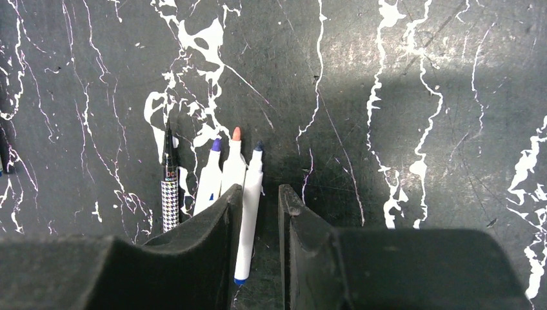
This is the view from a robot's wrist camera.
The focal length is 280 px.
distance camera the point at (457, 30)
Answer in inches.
4.5 in
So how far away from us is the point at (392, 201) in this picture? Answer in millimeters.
136 mm
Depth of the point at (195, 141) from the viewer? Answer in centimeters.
16.4 cm
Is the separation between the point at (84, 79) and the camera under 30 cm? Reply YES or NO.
YES
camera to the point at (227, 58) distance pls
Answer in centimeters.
14.7 cm
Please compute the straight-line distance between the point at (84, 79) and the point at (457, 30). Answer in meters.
0.210 m
